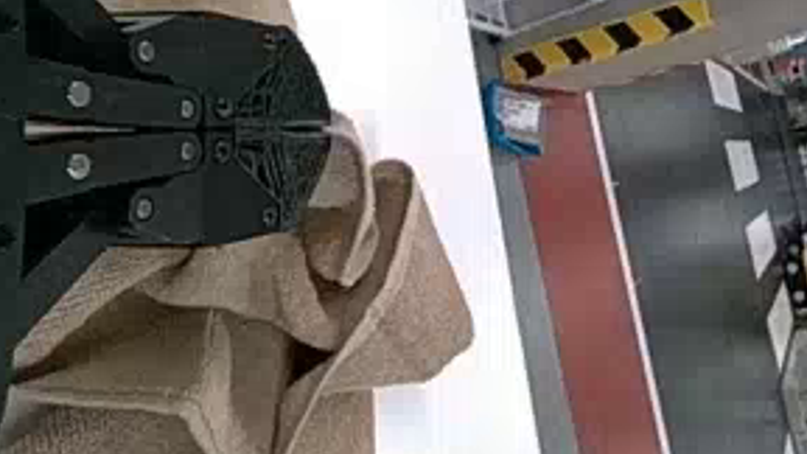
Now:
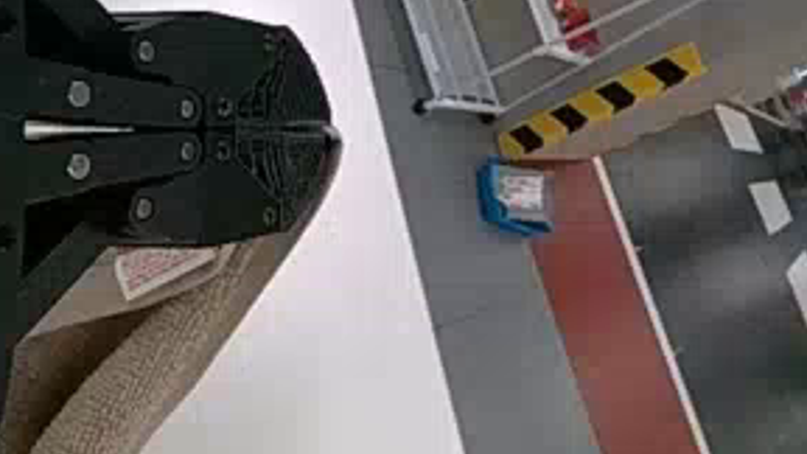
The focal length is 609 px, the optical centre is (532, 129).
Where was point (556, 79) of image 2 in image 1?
[567, 12]
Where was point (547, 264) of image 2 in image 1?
[533, 186]
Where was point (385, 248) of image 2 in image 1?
[467, 128]
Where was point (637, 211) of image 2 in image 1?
[619, 149]
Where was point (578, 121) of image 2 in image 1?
[581, 55]
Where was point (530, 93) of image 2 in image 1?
[540, 21]
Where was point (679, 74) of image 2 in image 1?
[686, 23]
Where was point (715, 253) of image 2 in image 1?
[685, 200]
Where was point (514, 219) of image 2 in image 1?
[509, 139]
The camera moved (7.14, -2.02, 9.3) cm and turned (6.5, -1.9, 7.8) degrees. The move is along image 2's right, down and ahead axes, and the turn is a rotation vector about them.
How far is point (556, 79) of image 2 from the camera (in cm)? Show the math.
In image 1: (567, 12)
Lens distortion: small
Without the rotation = (567, 12) rotated by (-6.5, 1.9, -7.8) degrees = (575, 77)
Shift in x = 575 - 556 = 19 px
Pixels from centre = 575 - 532 = 43 px
Depth = (focal length * move right - pixels from centre * move ahead) / shift = (609 * 7.14 - 43 * 9.3) / 19 = (4348.26 - 399.9) / 19 = 3948.36 / 19 = 207.8 cm
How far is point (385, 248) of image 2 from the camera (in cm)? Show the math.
In image 1: (467, 128)
Lens distortion: small
Without the rotation = (467, 128) rotated by (-6.5, 1.9, -7.8) degrees = (492, 205)
Shift in x = 492 - 385 = 107 px
Pixels from centre = 492 - 532 = -40 px
Depth = (focal length * move right - pixels from centre * move ahead) / shift = (609 * 7.14 - (-40) * 9.3) / 107 = (4348.26 - (-372)) / 107 = 4720.26 / 107 = 44.1 cm
